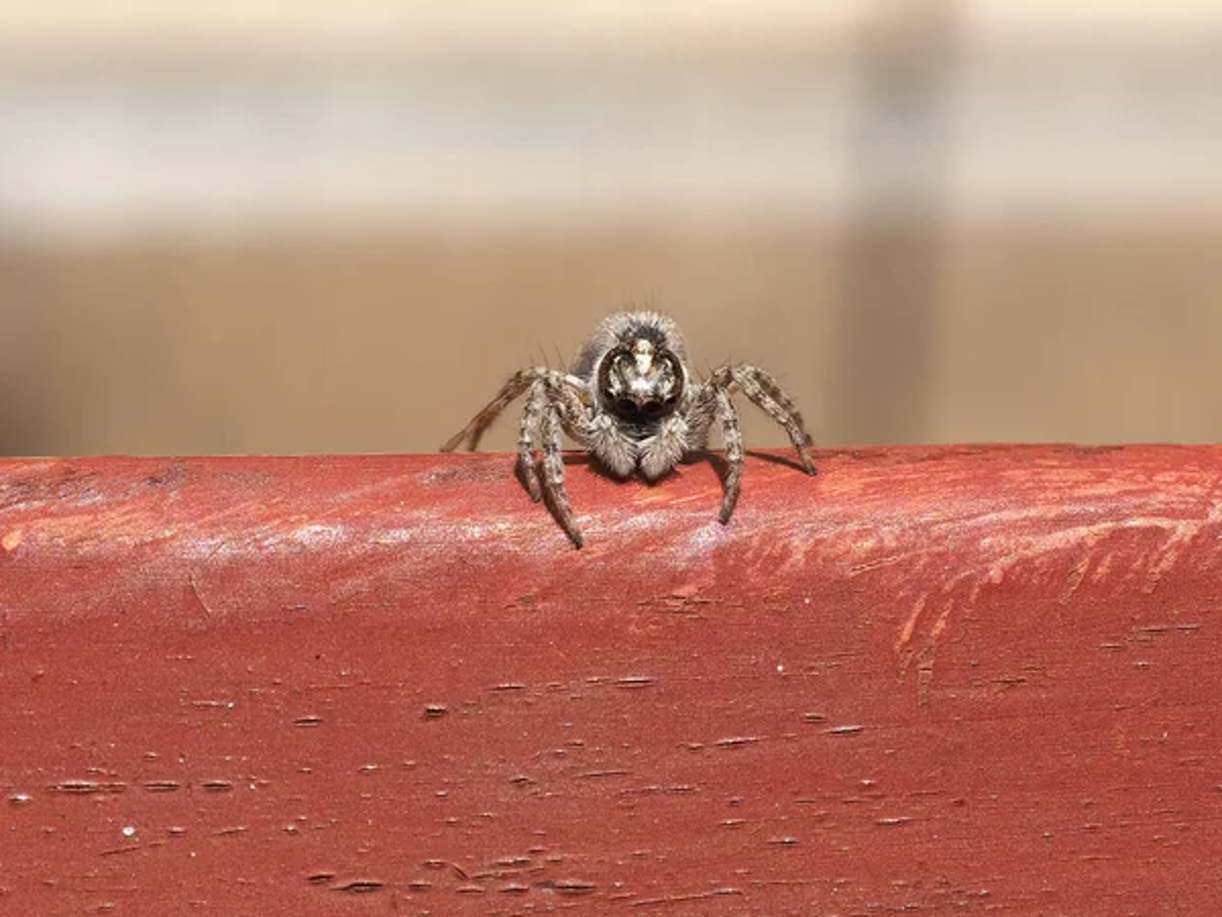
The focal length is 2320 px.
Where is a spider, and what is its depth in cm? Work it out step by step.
Location: (630, 410)
Opposite edges: (442, 447), (793, 402)
Size in pixels = √((793 − 442)² + (447 − 402)²) = 354 px
Actual size ≈ 1.3 cm
Depth = focal length × actual size ÷ size in pixels = 2320 × 1.3 ÷ 354 = 8.5 cm
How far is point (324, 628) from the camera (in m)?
0.073
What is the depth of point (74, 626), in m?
0.072
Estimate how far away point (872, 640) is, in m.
0.073
